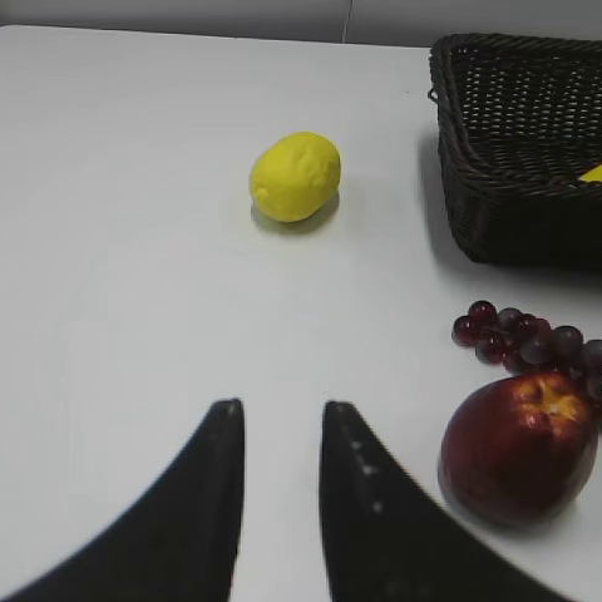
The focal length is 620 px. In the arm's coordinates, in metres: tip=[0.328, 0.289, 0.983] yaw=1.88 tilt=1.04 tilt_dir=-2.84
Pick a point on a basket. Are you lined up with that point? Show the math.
Basket: pixel (519, 213)
Spot straight below the gripper: below the picture
Error right in the picture ≈ 0.156 m
Error up in the picture ≈ 0.231 m
Picture right, in the arm's axes = (cos(yaw), sin(yaw)) = (cos(1.88), sin(1.88)) = (-0.304, 0.953)
Picture up, in the arm's axes = (-sin(yaw), cos(yaw)) = (-0.953, -0.304)
Move = error right × picture right + error up × picture up = 0.156 × (-0.304, 0.953) + 0.231 × (-0.953, -0.304) = (-0.268, 0.078) m
Goal = tip + move = (0.328, 0.289) + (-0.268, 0.078) = (0.060, 0.367) m
Distance to move = √((-0.268)² + 0.078²) = 0.279 m
Lined up (within 0.02 m)? 0.279 ≥ 0.02, so no
